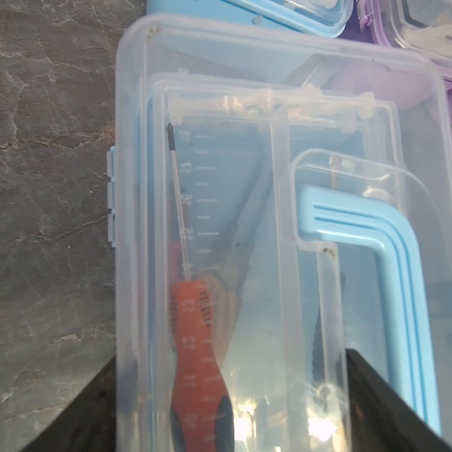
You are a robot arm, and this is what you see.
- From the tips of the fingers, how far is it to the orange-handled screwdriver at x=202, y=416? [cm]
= 1.9
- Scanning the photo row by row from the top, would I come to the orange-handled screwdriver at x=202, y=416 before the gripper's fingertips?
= no
